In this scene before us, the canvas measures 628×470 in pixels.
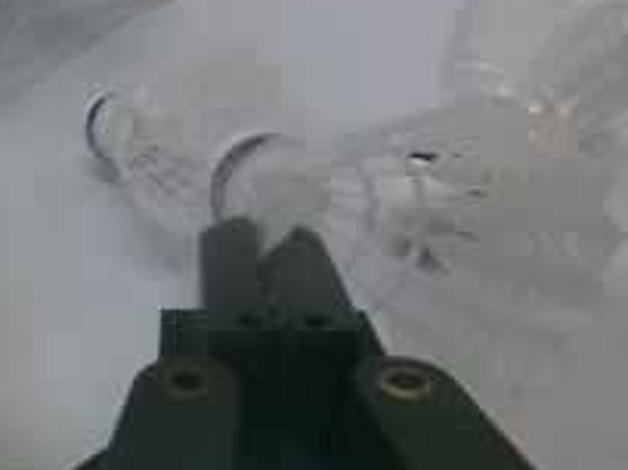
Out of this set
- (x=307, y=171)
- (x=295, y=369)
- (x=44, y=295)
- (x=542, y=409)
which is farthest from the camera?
(x=44, y=295)

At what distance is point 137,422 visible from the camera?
0.062 metres

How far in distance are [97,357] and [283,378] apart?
123 millimetres

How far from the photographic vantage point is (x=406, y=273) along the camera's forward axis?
0.468ft

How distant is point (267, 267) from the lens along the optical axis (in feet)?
0.322

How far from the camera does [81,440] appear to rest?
16.8cm

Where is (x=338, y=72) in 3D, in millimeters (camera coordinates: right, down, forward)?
(9, -65, 276)

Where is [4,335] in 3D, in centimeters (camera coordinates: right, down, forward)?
(-9.6, 3.1, 19.6)

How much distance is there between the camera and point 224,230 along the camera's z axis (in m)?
0.117

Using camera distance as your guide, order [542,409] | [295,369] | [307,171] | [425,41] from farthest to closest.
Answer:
1. [425,41]
2. [542,409]
3. [307,171]
4. [295,369]

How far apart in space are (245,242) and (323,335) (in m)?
0.033

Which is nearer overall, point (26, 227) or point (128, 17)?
point (26, 227)

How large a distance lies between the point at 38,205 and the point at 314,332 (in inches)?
7.52

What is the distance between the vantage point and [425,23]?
0.963ft

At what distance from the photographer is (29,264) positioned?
0.713 feet

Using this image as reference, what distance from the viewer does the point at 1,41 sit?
0.342m

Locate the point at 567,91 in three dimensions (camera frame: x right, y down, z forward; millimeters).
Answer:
(66, -39, 194)

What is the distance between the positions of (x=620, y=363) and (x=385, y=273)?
66 mm

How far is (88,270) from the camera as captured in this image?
0.698 ft

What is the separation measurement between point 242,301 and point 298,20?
249 mm

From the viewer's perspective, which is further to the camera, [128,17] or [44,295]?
[128,17]
